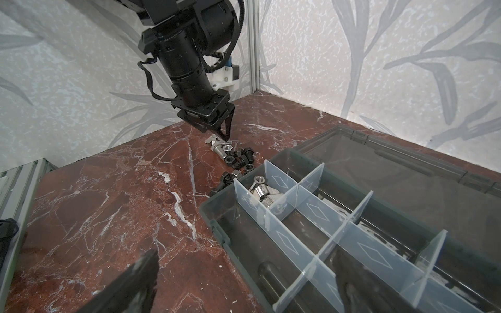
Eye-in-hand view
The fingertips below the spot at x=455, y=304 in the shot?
no
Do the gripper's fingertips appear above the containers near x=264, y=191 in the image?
no
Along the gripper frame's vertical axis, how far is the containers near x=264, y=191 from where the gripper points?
down: 82 millimeters
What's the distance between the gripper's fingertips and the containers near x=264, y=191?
186 millimeters
